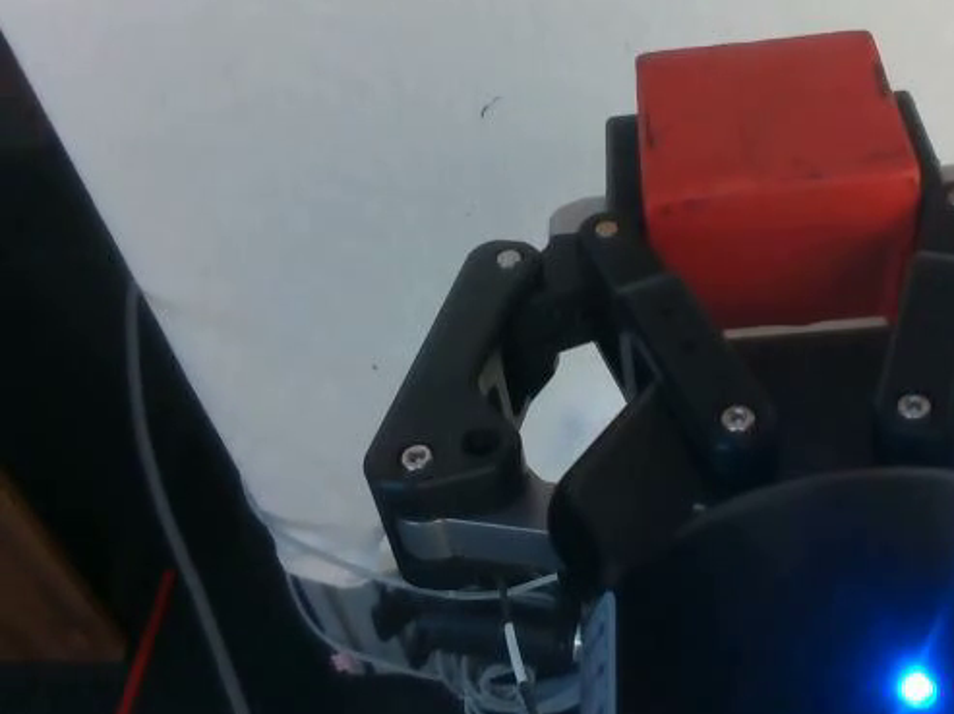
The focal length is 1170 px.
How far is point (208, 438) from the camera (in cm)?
80.8
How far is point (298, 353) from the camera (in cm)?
71.9
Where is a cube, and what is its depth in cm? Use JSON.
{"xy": [775, 180], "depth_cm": 17.7}
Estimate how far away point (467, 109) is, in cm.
58.5
